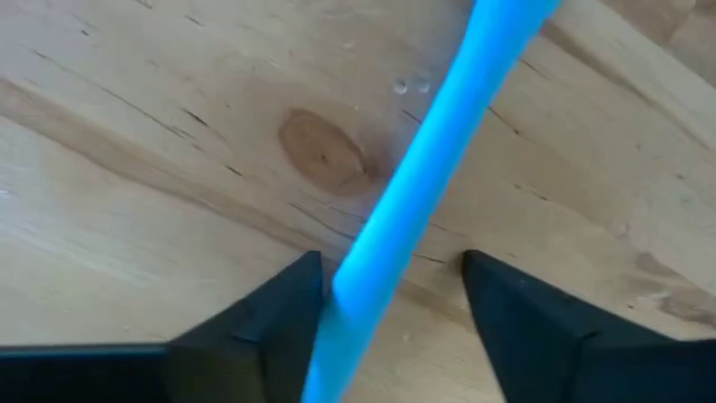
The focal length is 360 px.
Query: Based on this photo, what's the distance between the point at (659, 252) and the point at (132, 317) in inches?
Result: ~6 in.
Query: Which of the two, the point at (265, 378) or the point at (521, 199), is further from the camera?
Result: The point at (521, 199).
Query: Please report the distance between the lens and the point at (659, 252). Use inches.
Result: ~4 in.
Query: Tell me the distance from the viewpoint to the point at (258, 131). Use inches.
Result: ~3 in.
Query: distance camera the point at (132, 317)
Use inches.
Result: ~4 in.
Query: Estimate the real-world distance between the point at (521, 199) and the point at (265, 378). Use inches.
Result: ~3 in.
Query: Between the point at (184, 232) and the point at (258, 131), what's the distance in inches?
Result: ~1 in.
